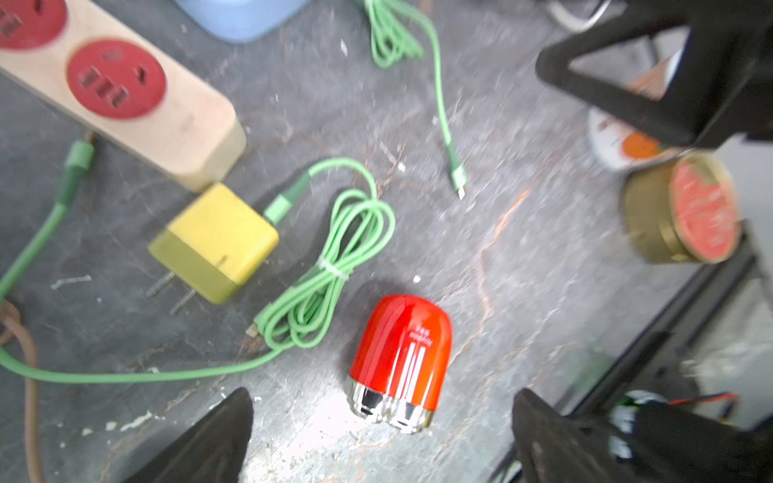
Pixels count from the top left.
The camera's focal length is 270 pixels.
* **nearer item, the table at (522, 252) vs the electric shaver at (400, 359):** The electric shaver.
